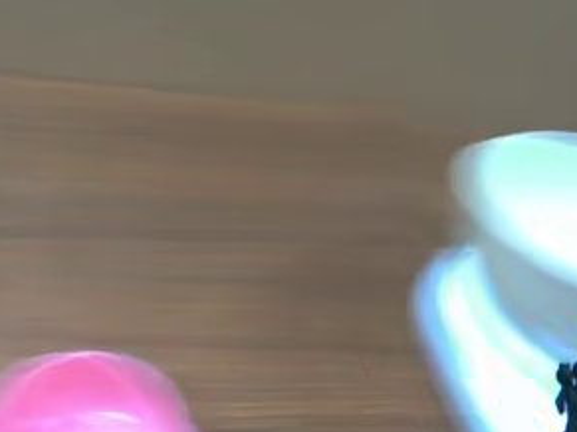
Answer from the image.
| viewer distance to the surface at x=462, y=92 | 65 centimetres |
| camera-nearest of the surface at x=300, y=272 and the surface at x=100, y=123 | the surface at x=300, y=272 |
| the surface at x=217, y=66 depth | 61 centimetres |
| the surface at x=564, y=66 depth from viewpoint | 65 centimetres |
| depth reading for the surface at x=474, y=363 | 34 centimetres |
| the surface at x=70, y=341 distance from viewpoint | 33 centimetres |
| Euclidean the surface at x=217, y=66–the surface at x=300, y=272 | 28 centimetres |
